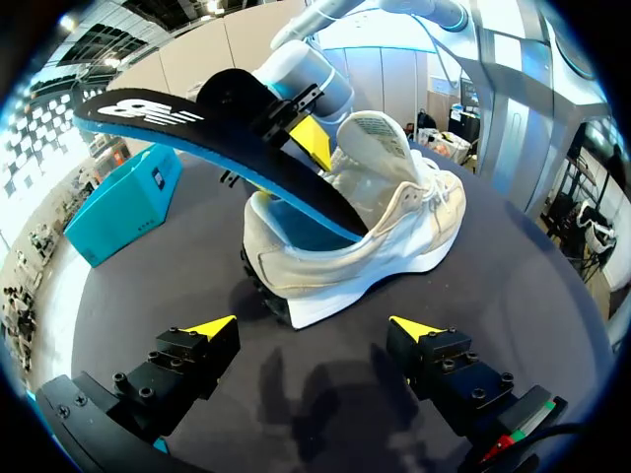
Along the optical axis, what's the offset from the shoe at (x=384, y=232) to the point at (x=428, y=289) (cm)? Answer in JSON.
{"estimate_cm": 4.7}

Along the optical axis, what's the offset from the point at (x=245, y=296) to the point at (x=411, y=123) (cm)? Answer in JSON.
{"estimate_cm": 202.6}

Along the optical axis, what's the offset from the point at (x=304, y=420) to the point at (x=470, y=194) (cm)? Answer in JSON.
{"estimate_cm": 16.3}

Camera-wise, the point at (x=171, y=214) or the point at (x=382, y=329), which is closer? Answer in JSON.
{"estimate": "point at (x=382, y=329)"}

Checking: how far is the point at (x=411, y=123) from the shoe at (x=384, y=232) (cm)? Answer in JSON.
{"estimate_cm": 291.1}

